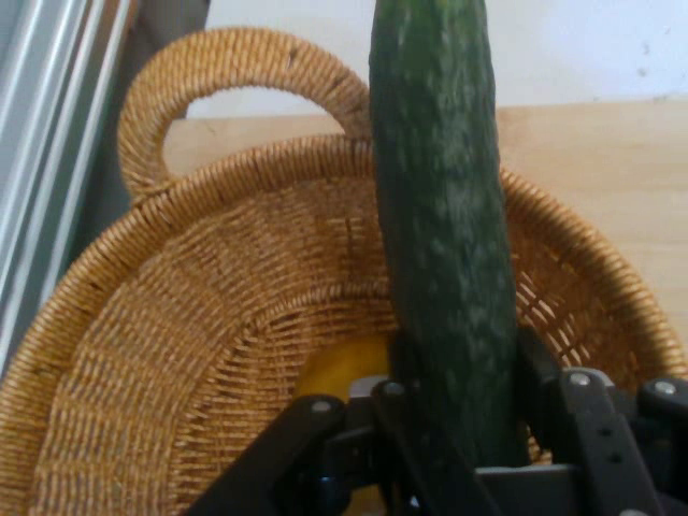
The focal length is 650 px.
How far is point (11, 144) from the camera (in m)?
0.491
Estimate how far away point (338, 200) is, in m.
0.279
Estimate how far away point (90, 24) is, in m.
0.536
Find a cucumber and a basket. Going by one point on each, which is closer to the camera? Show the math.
Cucumber: pixel (441, 215), depth ~ 15.6 cm
Basket: pixel (184, 356), depth ~ 30.2 cm
Compare the depths: 15.6 < 30.2
Answer: cucumber
